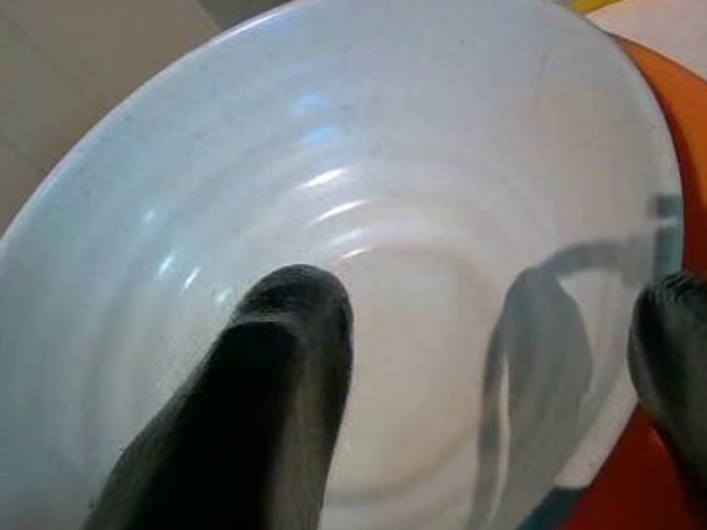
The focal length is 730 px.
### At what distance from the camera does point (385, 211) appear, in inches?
7.6

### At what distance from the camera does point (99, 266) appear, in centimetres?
19.1

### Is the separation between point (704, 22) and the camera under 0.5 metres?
Yep.

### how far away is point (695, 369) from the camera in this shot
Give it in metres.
0.079

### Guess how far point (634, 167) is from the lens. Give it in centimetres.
12.1

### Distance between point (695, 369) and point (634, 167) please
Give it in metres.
0.052

